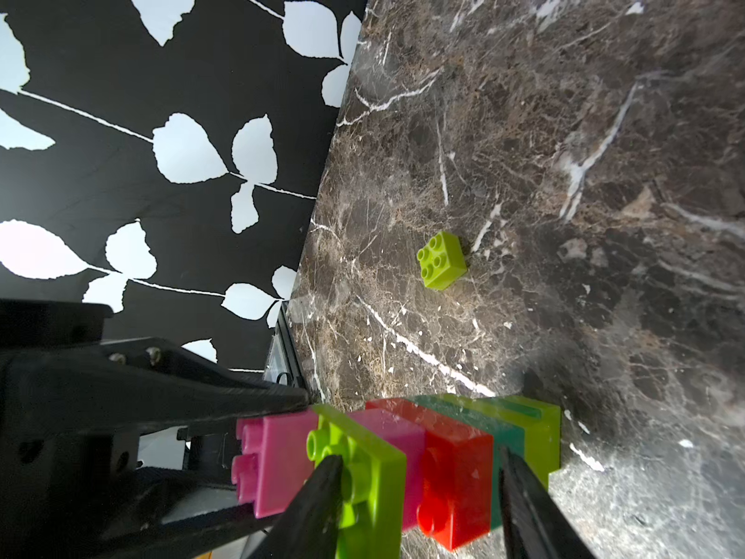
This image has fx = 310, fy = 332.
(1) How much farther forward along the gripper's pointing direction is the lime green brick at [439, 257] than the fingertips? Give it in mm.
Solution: The lime green brick at [439, 257] is 159 mm ahead.
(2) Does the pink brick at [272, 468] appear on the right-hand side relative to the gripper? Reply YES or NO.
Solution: NO.
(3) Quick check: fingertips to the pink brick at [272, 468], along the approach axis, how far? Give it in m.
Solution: About 0.012 m, forward only.
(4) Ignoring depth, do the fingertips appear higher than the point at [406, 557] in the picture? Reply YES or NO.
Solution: YES.
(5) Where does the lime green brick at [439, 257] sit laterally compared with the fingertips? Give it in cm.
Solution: 1.4 cm right.
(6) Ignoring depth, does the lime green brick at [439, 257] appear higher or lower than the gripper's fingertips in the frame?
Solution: The lime green brick at [439, 257] is higher in the frame.
